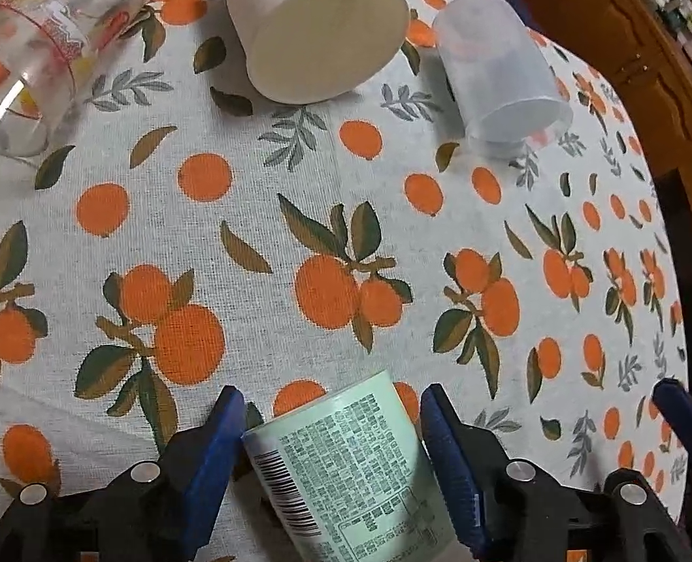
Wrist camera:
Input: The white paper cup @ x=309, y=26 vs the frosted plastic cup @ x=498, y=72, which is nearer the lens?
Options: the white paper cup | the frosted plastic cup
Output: the white paper cup
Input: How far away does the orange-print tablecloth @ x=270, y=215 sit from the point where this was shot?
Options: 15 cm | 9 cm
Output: 15 cm
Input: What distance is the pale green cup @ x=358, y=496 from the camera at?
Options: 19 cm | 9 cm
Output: 9 cm
